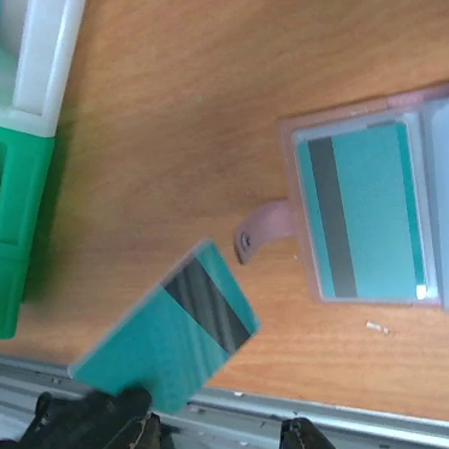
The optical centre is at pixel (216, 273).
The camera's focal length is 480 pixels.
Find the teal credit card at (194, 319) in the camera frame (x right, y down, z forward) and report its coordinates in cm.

(-0.7, 1.5, 15.5)

